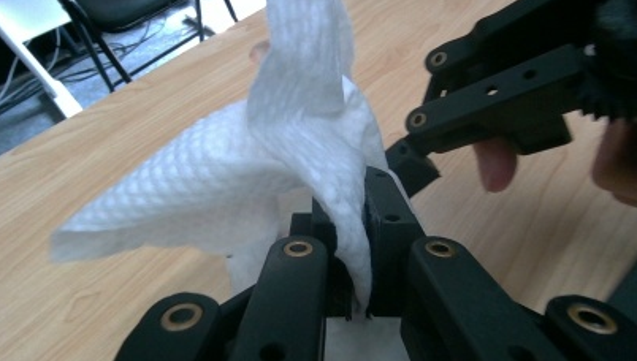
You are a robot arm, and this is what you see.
So how far away from us is the white wipe at pixel [298, 152] in this picture?
a) 52.0 cm
b) 15.2 cm
c) 28.1 cm
d) 8.2 cm
=> d
So how far away from us is the spot at [601, 19] in this picture?
a) 18.2 cm
b) 38.7 cm
c) 8.6 cm
=> c
So how far away from us is the spot at [40, 38] in this picture?
a) 76.2 cm
b) 156.8 cm
c) 322.6 cm
=> b
So how far away from us is the spot at [295, 92] in this picture?
a) 8.2 cm
b) 4.0 cm
c) 2.0 cm
=> a
So how far away from us is the spot at [541, 271] in this picture?
a) 17.3 cm
b) 2.2 cm
c) 8.7 cm
d) 4.4 cm
=> a
